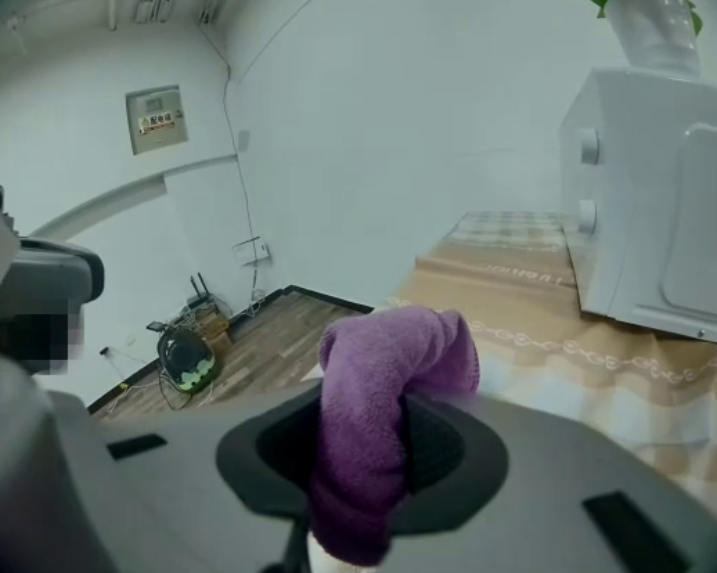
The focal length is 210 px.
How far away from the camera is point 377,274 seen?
1326 millimetres

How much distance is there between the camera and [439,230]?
927 mm

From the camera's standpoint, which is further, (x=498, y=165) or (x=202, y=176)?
(x=202, y=176)

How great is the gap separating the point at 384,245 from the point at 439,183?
470 millimetres

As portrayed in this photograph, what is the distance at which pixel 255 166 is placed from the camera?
160.7 cm

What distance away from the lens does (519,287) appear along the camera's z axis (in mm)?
250

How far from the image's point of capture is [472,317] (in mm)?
231

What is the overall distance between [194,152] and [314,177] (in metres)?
1.142

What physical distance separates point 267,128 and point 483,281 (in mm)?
1802

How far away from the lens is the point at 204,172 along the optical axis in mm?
1393

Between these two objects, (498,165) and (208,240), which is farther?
(208,240)

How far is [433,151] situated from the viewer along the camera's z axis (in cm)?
76.2

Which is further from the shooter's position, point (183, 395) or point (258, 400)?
point (183, 395)

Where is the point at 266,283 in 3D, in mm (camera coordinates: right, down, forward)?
(-935, -31, 2026)

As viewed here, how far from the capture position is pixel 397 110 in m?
0.749

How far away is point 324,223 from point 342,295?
0.589m

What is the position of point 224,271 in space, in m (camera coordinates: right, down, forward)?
(-1.204, -0.123, 1.701)

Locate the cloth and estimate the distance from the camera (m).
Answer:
(385, 397), 0.074 m
